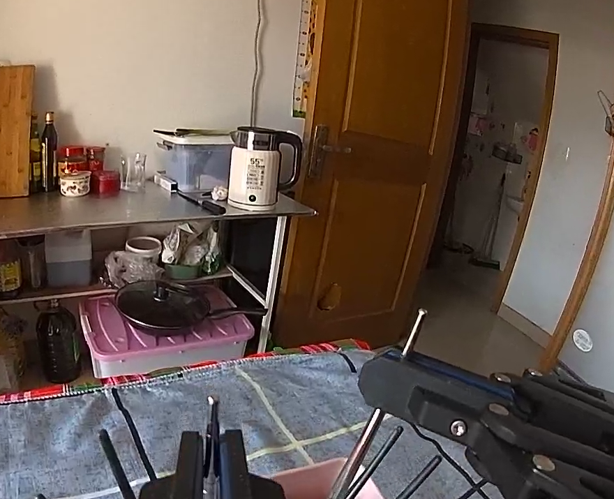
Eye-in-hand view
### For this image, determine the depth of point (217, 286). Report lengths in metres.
approximately 1.59 m

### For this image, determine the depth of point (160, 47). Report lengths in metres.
approximately 1.33 m

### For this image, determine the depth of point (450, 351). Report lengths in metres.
approximately 2.22 m

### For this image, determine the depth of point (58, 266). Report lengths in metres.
approximately 1.23 m

